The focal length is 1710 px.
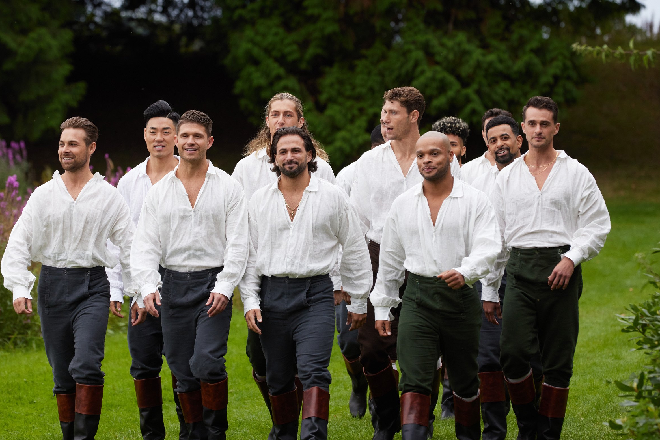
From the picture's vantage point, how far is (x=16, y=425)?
14.3 m

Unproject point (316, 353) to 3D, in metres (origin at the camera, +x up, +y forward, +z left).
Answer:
(-0.83, 10.73, 0.09)

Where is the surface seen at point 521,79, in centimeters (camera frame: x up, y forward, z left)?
(299, 3656, -408)

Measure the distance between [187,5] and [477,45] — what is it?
50.6 ft

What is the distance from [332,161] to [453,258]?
25458 millimetres

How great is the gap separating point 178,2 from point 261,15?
11621 millimetres

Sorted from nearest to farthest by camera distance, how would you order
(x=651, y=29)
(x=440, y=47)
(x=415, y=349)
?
1. (x=415, y=349)
2. (x=440, y=47)
3. (x=651, y=29)

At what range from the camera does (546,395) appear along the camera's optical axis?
11.2 metres

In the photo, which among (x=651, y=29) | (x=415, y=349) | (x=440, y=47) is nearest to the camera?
(x=415, y=349)

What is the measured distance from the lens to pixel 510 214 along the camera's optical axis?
451 inches

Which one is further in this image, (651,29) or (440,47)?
(651,29)

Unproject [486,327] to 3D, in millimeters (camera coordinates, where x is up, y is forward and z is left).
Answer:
(-783, 12503, -1138)

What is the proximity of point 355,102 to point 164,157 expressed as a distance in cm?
2339

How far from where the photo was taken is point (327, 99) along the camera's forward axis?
121 ft

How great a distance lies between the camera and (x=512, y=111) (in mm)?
36656

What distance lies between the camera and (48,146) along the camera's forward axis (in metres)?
43.3

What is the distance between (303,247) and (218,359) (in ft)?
3.04

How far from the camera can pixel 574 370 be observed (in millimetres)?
17289

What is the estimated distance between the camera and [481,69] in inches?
1401

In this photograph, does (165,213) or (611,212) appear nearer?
(165,213)

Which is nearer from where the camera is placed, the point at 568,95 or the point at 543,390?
the point at 543,390

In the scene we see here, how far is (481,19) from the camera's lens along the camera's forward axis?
3801 cm

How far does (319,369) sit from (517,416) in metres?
1.55
